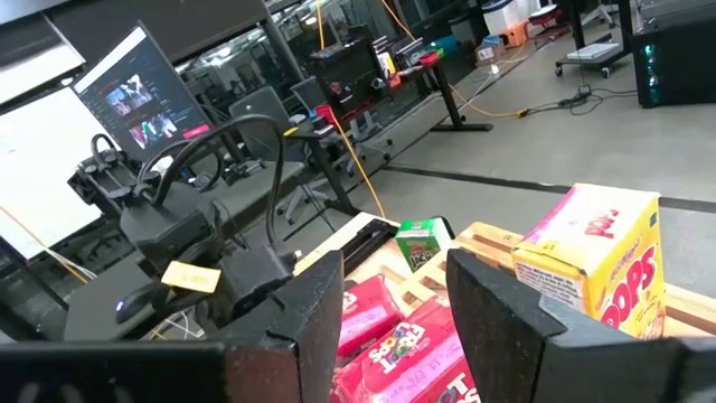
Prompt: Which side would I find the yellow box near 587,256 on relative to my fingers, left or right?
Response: Right.

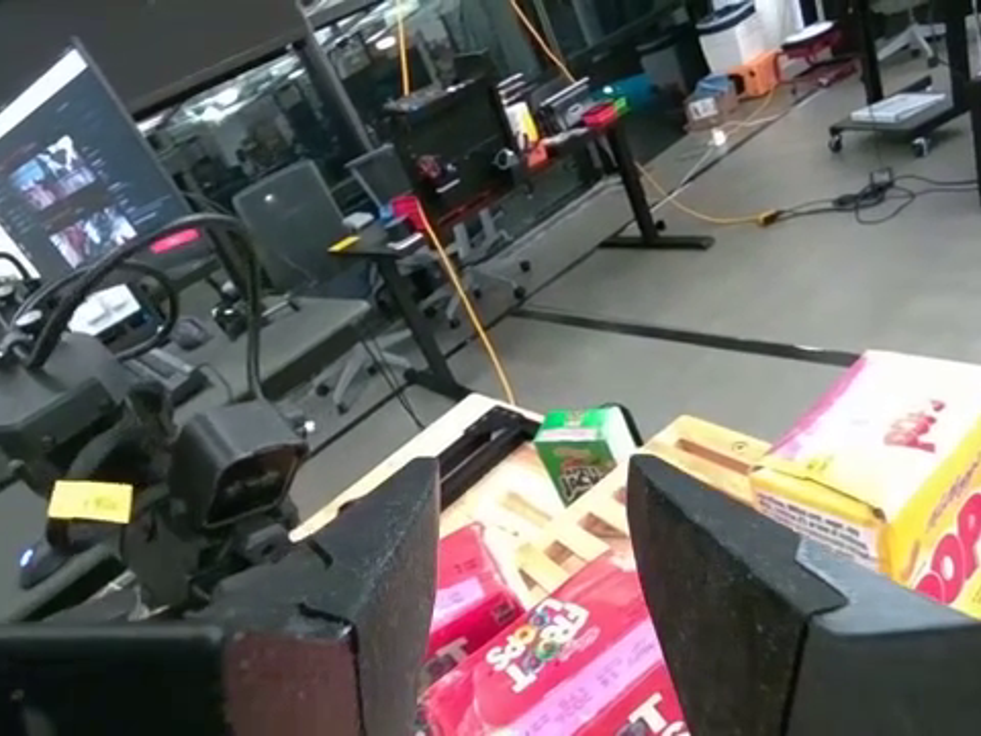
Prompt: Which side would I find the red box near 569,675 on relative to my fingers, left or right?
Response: Right.

